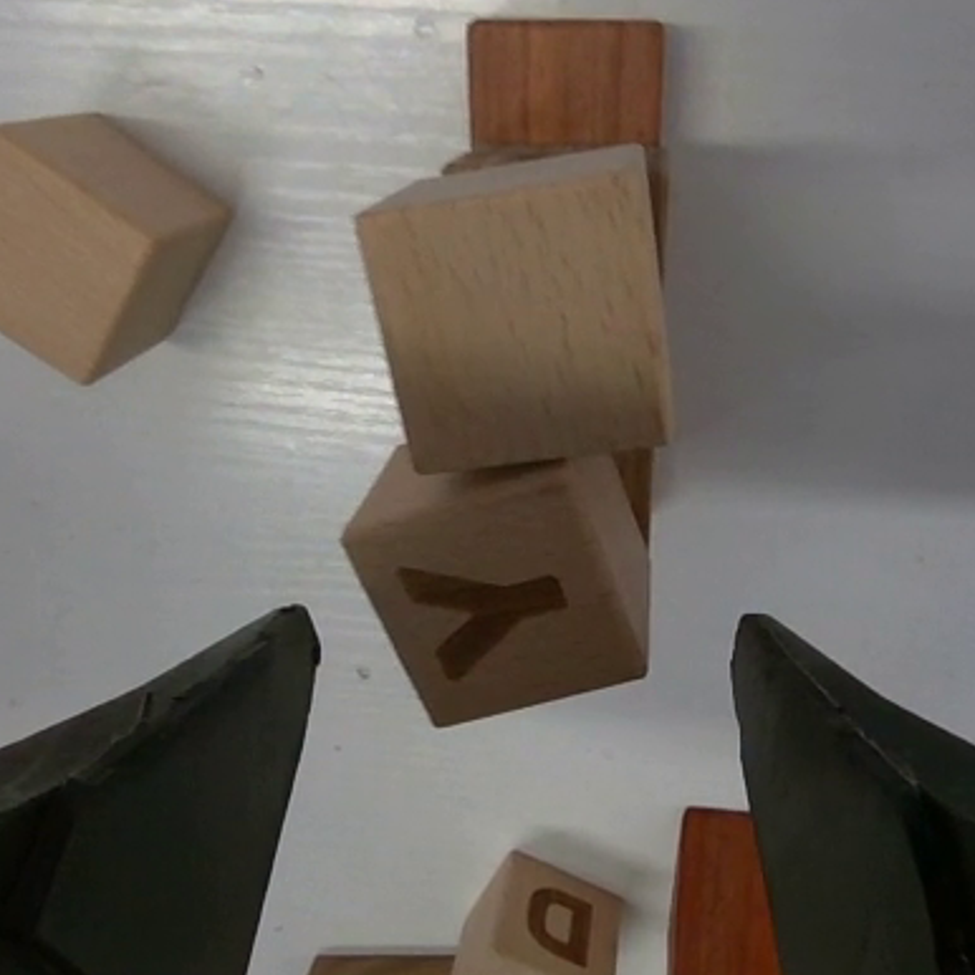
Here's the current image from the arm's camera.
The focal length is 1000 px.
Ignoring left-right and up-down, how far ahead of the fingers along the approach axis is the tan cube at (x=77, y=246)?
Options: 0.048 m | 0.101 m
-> 0.048 m
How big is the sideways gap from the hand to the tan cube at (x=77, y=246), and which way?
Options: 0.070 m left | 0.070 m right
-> 0.070 m left
